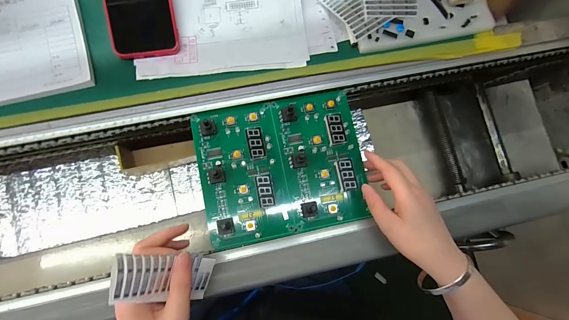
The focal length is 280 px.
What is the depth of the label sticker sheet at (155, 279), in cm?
24.0
